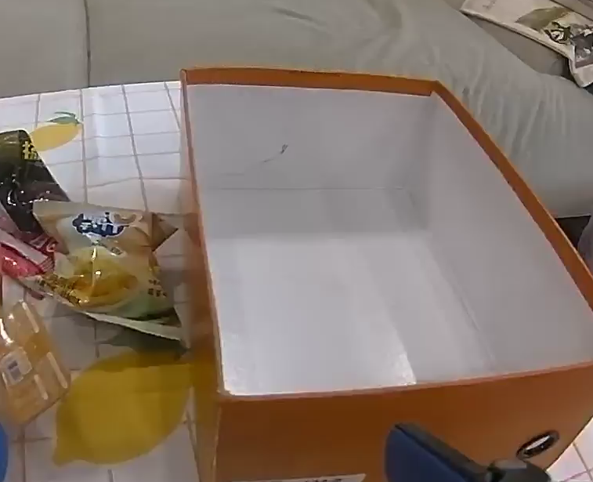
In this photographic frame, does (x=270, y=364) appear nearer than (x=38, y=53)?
Yes

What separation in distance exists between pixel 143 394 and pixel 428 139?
309mm

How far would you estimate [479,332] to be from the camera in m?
0.411

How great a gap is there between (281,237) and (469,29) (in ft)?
2.341

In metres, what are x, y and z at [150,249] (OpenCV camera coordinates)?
(-0.093, 0.005, 0.372)

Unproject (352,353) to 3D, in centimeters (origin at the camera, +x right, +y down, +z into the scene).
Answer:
(3.8, 7.4, 38.6)

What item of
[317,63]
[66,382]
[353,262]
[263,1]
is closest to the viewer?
[66,382]

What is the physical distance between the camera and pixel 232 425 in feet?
0.718

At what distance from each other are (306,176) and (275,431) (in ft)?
1.009

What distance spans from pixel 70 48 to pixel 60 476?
629 millimetres

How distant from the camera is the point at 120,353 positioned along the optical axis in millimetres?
354

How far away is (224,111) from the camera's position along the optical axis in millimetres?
450

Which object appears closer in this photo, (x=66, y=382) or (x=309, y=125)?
(x=66, y=382)

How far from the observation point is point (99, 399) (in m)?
0.327

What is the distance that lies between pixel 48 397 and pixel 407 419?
0.180m

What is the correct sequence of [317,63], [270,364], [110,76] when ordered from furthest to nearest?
[317,63] > [110,76] > [270,364]

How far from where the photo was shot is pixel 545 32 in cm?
96.5

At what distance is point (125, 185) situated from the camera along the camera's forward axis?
19.24 inches

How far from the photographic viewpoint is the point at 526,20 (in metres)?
1.001

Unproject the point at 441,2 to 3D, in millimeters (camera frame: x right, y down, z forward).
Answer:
(302, -474, 1091)

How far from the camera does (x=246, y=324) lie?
1.281 feet

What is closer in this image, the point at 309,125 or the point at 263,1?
the point at 309,125

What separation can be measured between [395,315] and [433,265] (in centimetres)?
6.7
